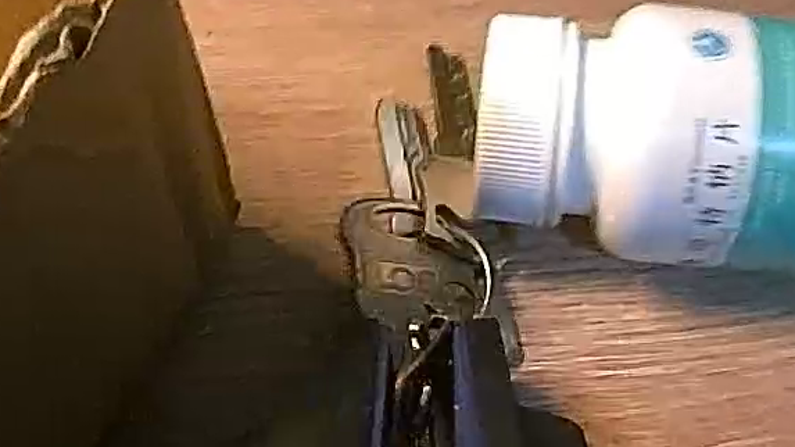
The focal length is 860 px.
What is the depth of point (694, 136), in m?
0.116
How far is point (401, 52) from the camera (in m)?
0.183
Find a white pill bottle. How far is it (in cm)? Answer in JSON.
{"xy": [717, 140], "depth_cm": 11.5}
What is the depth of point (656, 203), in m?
0.118
